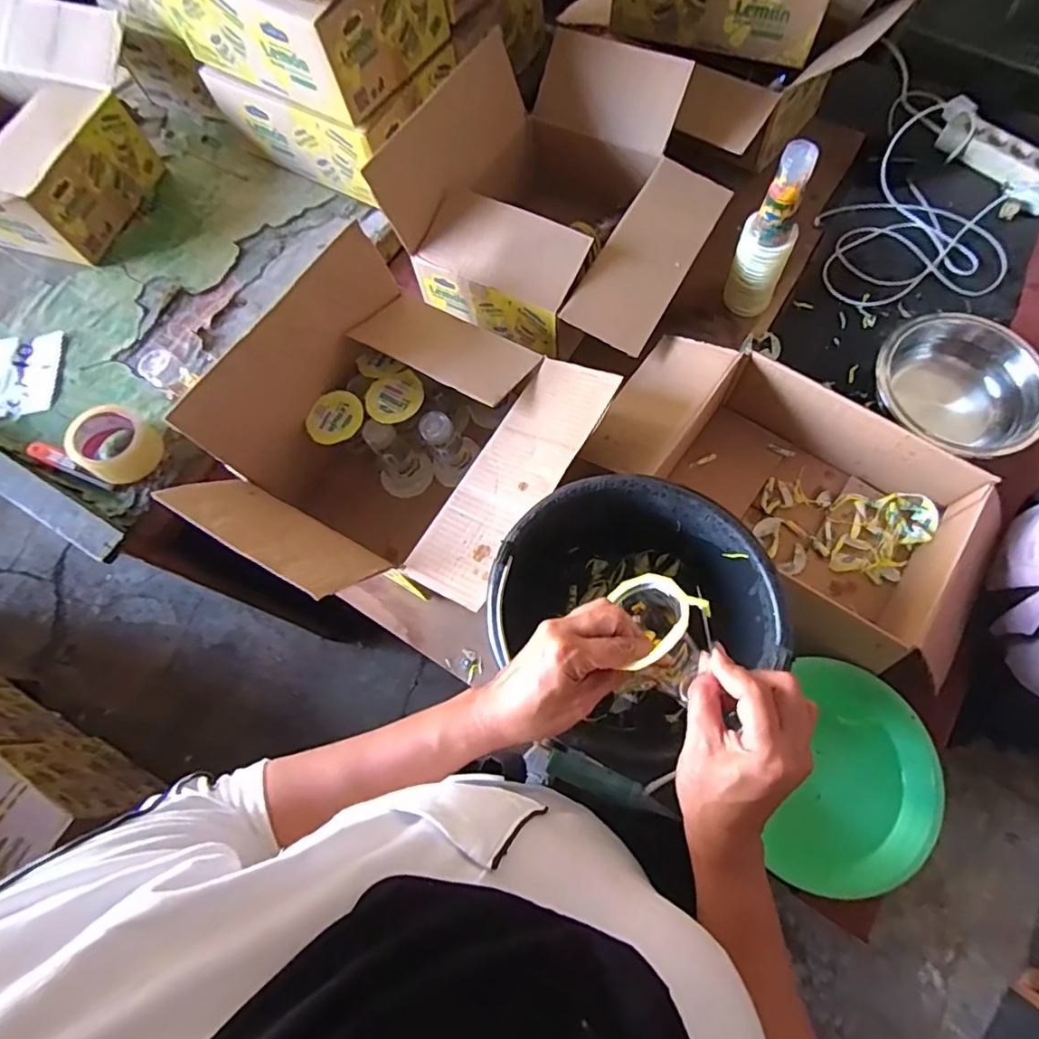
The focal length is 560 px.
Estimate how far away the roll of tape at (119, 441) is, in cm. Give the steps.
Opposite edges: (73, 419), (153, 471)
True size ~ 13.6 cm
Size in pixels = sqrt((153 - 73)**2 + (471 - 419)**2) = 95 px
Distance from the camera = focal length * true size / size in pixels = 560 * 13.6 / 95 = 80.2 cm
